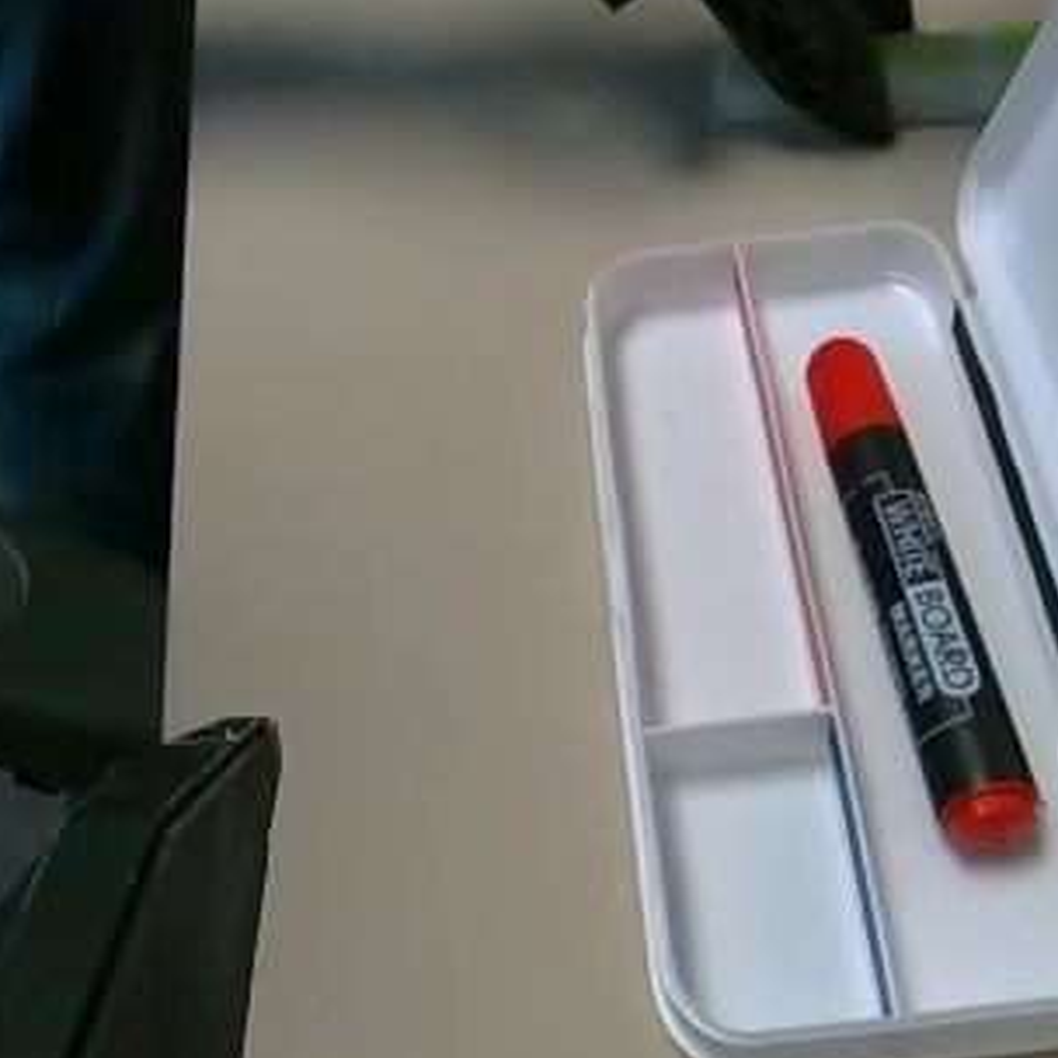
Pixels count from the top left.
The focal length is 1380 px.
1. How wide is the marker at [930, 638] from the gripper's point of view, in centimeters?
1.6 cm
2. Range to the marker at [930, 638], in centimeters?
25.7 cm
